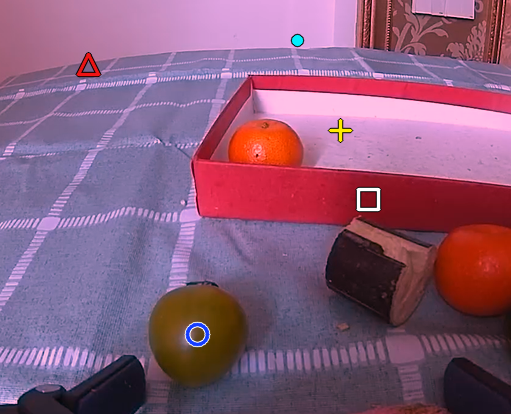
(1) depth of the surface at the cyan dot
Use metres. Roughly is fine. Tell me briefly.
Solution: Roughly 0.91 m.
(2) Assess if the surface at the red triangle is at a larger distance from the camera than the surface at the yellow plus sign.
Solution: Yes
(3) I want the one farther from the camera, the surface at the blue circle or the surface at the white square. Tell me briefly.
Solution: I think the surface at the white square.
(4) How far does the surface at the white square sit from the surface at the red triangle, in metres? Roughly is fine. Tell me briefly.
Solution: Estimated: 0.58 m.
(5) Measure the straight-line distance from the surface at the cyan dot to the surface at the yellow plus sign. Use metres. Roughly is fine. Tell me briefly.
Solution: My estimate is 0.64 m.
